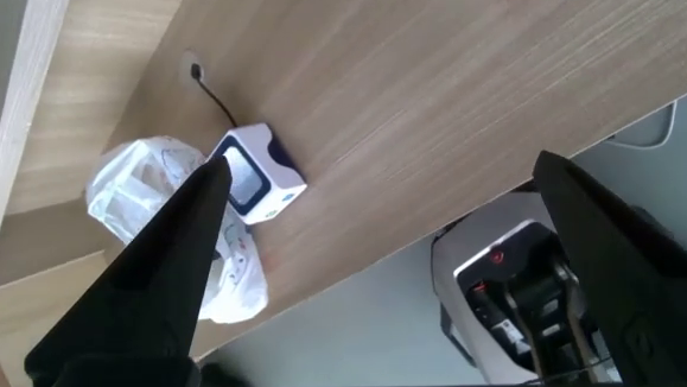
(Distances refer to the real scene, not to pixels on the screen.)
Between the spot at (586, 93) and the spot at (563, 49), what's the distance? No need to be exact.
45 millimetres
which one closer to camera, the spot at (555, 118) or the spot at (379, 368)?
The spot at (555, 118)
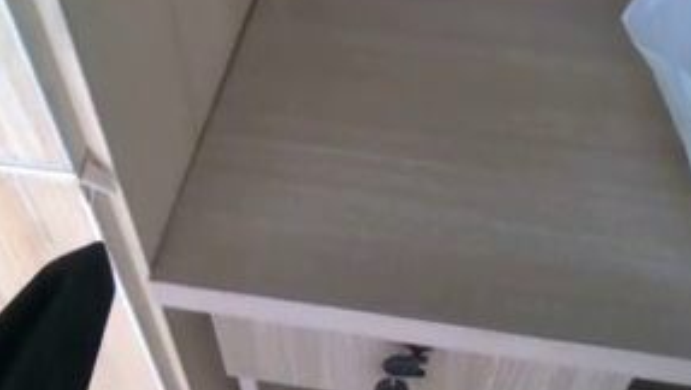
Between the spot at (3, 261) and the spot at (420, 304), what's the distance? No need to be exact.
250 millimetres
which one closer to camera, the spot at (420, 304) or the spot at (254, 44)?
The spot at (420, 304)
